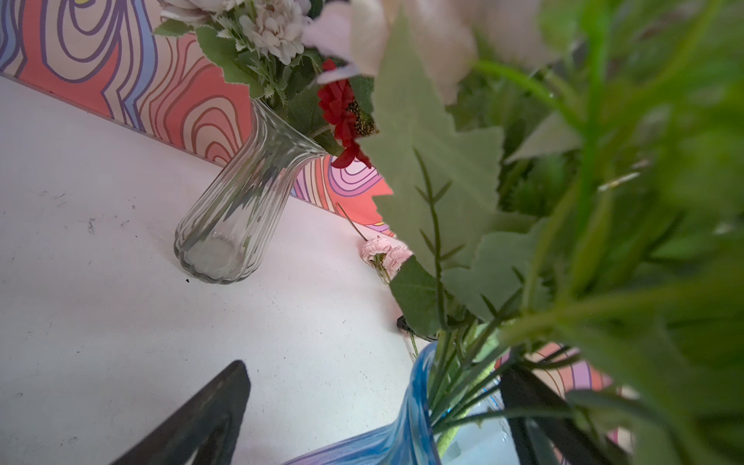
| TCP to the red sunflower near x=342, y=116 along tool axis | 13.4 centimetres |
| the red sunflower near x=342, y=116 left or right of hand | Left |
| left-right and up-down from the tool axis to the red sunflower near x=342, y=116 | Left 2.2 centimetres, up 7.1 centimetres |
